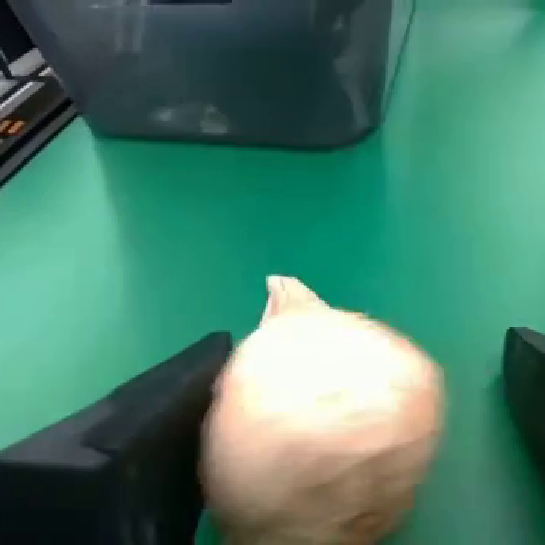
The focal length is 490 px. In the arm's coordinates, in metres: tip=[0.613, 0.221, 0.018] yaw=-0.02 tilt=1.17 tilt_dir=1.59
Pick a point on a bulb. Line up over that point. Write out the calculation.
Bulb: pixel (317, 409)
Going straight down, the gripper lands at: (360, 388)
Offset right in the image ≈ -0.007 m
Offset up in the image ≈ -0.026 m
Image right, in the arm's axes = (cos(yaw), sin(yaw)) = (cos(-0.02), sin(-0.02)) = (1.000, -0.020)
Image up, in the arm's axes = (-sin(yaw), cos(yaw)) = (0.020, 1.000)
Move = offset right × image right + offset up × image up = -0.007 × (1.000, -0.020) + (-0.026) × (0.020, 1.000) = (-0.008, -0.026) m
New position = tip + move = (0.613, 0.221) + (-0.008, -0.026) = (0.605, 0.195) m
Length of the move = √((-0.008)² + (-0.026)²) = 0.027 m
Lined up to begin with (within 0.02 m)? 0.027 ≥ 0.02, so no
